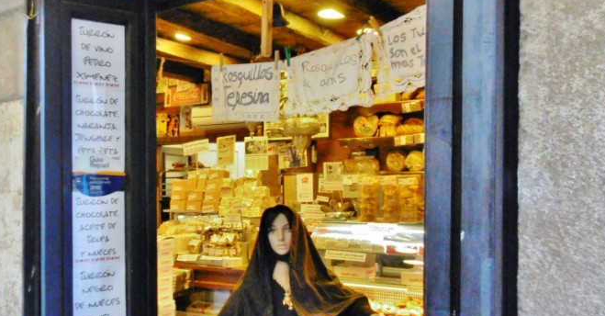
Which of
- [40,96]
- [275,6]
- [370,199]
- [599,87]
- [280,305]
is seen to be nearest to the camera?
[599,87]

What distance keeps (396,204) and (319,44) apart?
1624 millimetres

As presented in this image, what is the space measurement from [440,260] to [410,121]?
398 centimetres

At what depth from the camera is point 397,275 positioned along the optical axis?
3.93m

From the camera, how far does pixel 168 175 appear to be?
28.2 feet

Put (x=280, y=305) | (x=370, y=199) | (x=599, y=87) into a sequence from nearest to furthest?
(x=599, y=87), (x=280, y=305), (x=370, y=199)

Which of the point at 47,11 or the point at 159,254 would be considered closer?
the point at 47,11

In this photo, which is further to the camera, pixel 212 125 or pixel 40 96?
pixel 212 125

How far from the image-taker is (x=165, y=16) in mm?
3913

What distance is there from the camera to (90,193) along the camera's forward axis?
94.7 inches

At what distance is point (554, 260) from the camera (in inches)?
64.7

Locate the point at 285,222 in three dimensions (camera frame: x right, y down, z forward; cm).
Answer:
(-10, 37, 322)

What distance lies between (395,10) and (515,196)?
2.85 meters

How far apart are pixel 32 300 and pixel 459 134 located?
1818 mm

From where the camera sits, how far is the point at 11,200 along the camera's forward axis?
284 cm

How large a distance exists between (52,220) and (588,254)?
1.91 meters

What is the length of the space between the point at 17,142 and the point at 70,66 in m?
0.75

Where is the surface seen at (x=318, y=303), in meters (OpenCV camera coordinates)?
(0.08, 0.77, 3.01)

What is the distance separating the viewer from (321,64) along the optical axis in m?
3.31

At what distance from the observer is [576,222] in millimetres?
1618

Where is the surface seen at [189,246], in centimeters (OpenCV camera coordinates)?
(-97, 76, 480)

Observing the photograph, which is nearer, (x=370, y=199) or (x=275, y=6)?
(x=275, y=6)

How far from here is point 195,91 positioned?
5.42m
